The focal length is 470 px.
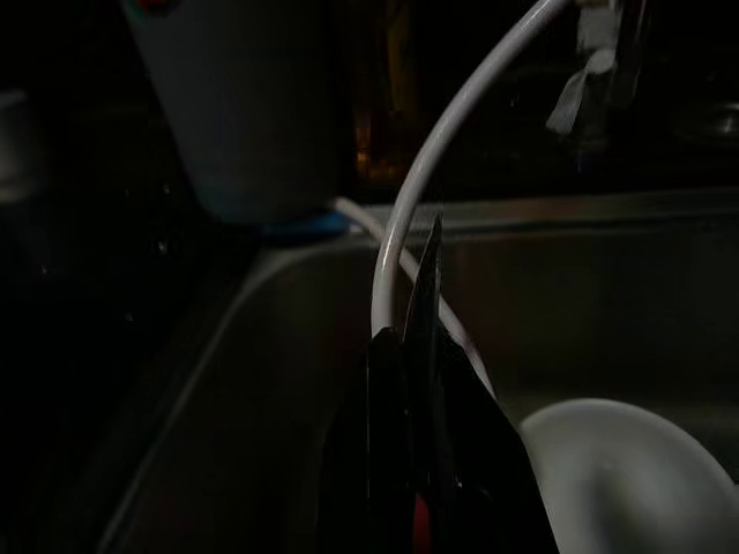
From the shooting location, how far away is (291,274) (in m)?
0.359

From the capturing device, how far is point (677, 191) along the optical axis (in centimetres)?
34.9

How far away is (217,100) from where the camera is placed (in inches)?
11.79

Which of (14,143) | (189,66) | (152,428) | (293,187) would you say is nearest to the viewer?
(152,428)

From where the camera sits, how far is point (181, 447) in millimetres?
241

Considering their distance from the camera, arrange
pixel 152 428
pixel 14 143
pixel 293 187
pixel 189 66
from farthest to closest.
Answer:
pixel 14 143 > pixel 293 187 > pixel 189 66 > pixel 152 428

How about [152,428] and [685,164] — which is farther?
[685,164]

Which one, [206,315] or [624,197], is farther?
[624,197]

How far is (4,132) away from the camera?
421 millimetres

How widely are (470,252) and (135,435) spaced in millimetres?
255

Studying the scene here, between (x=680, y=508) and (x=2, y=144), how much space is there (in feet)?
2.049

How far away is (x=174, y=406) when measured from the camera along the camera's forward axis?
24.4 centimetres

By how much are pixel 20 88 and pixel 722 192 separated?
2.079ft

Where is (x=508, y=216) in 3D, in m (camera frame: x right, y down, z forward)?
(0.108, -0.040, 0.359)

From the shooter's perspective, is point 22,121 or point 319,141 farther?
point 22,121

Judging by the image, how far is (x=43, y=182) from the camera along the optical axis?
1.492 ft

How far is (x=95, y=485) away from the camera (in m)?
0.194

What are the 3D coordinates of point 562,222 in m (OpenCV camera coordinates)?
(0.146, -0.034, 0.350)

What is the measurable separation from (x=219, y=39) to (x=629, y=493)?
416 mm

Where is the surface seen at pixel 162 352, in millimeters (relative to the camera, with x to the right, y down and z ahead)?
(-112, 46, 252)

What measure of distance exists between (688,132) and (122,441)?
1.474 feet

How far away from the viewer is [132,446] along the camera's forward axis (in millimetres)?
216

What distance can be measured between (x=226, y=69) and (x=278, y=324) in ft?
0.584
